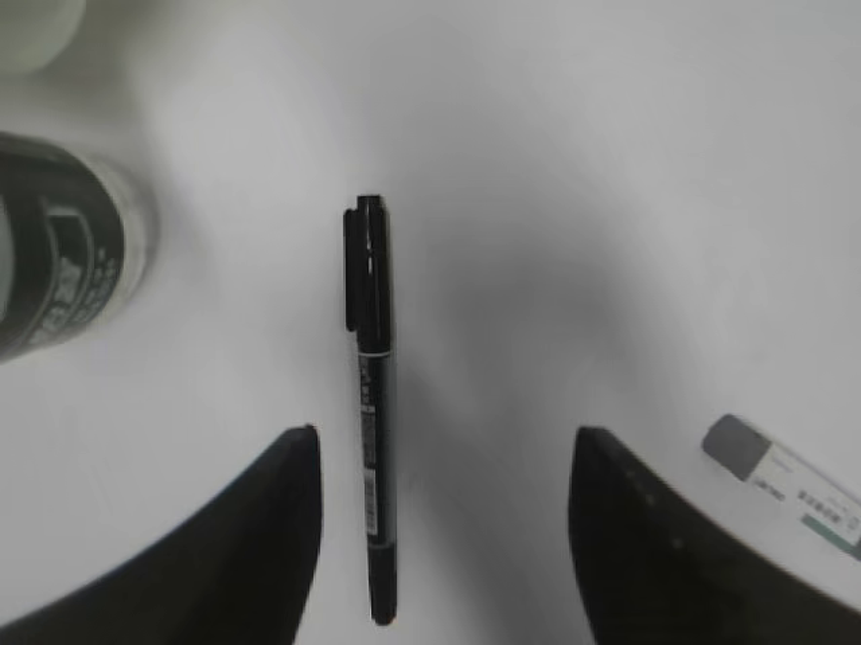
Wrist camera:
the bottle at column 76, row 222 up/down offset (gripper frame): up 0.036 m
horizontal and vertical gripper correction for the pen at column 366, row 225: left 0.022 m / up 0.026 m
the bottle at column 76, row 222 lateral side vs the fingertips: left
gripper advance to level with the bottle at column 76, row 222: 0.054 m
